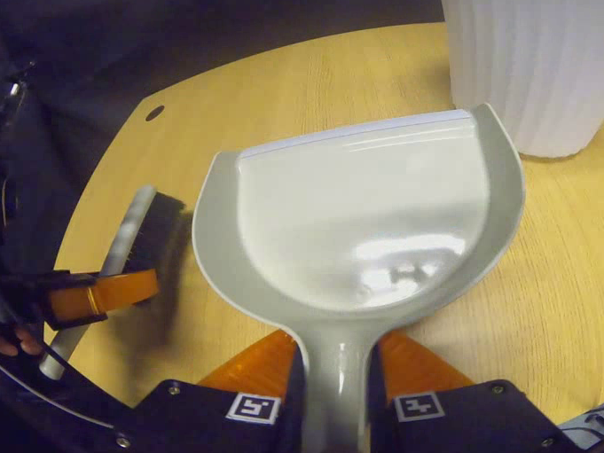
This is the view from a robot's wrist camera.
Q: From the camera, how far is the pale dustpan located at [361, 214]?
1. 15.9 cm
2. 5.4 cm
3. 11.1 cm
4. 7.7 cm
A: 1. 15.9 cm
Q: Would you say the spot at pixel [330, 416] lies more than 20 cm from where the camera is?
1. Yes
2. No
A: 2. No
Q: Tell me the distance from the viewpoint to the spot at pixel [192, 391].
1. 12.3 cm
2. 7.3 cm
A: 2. 7.3 cm
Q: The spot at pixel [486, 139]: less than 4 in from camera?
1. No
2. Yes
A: 1. No
